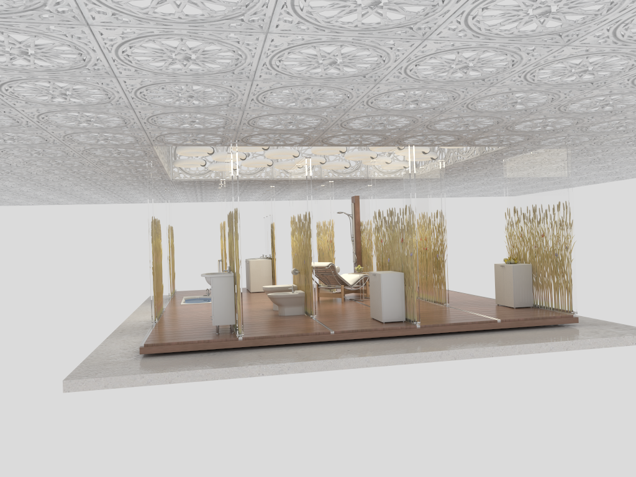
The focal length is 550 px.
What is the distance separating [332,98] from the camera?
6.00 metres

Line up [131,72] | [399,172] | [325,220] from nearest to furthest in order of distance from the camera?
[131,72] → [399,172] → [325,220]

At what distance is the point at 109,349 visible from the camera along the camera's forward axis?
7.65 m

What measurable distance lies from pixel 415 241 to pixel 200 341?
129 inches

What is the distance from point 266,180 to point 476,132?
669 centimetres

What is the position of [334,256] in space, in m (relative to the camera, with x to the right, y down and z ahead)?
(0.38, 0.43, 12.82)

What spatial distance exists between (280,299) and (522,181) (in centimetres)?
460

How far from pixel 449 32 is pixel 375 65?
34.6 inches

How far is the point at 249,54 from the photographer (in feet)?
14.7

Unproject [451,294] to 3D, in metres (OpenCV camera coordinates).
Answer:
(2.83, 1.19, 11.64)

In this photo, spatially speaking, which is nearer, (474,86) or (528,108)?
(474,86)

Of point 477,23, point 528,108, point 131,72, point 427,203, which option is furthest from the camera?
point 427,203

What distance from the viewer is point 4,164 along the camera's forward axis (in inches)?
391

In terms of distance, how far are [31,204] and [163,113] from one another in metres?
14.7

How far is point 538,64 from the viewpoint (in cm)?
504

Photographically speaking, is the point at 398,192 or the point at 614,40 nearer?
the point at 614,40

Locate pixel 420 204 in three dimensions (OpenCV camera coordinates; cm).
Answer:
(199, -66, 1069)

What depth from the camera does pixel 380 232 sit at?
9.20 meters

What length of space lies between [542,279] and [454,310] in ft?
4.94

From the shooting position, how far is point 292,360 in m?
6.55

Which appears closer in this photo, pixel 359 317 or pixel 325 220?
pixel 359 317

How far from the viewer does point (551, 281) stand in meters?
8.76

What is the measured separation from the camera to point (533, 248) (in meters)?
9.20
